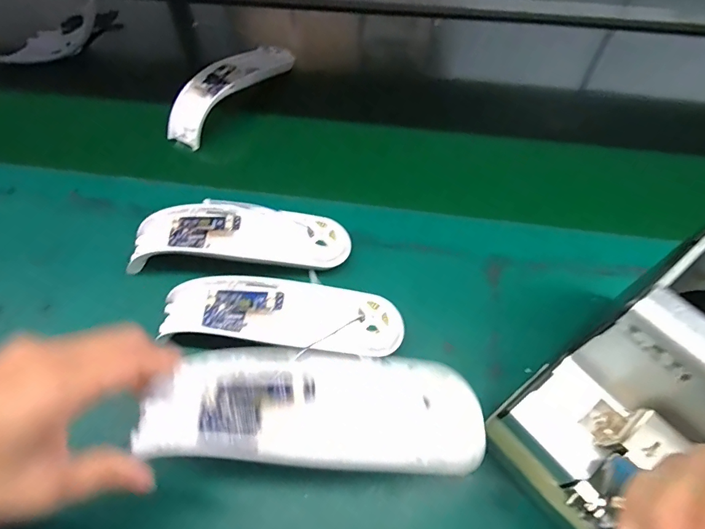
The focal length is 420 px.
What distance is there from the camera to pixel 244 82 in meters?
0.493

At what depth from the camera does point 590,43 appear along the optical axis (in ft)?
4.710

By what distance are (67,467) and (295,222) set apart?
0.240m

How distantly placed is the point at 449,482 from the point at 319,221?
0.232 m

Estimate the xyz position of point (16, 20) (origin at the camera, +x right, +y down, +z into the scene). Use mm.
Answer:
(-673, -490, 816)

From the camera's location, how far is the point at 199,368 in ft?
0.763

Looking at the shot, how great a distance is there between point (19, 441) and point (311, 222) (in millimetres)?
253

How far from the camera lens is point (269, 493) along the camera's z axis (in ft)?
0.949

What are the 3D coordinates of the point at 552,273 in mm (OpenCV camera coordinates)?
(178, 8, 376)

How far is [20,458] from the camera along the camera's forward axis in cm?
18.1

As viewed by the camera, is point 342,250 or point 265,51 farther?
point 265,51

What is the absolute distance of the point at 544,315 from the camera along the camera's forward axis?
0.364 metres

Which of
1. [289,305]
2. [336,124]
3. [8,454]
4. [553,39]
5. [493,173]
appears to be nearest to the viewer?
[8,454]

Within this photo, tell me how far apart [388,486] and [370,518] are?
24 millimetres

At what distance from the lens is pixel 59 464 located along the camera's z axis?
0.192 metres

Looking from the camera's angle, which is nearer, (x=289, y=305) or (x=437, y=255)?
(x=289, y=305)

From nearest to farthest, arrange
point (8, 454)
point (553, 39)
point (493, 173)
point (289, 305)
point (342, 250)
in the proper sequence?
point (8, 454), point (289, 305), point (342, 250), point (493, 173), point (553, 39)

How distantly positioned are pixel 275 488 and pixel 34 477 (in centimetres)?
15.1

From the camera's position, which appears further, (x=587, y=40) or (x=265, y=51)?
(x=587, y=40)

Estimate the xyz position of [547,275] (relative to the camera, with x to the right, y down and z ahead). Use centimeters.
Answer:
(17.4, 0.9, 37.7)

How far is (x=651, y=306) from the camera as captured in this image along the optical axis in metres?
0.210

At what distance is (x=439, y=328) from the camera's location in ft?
1.216

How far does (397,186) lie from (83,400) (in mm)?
405
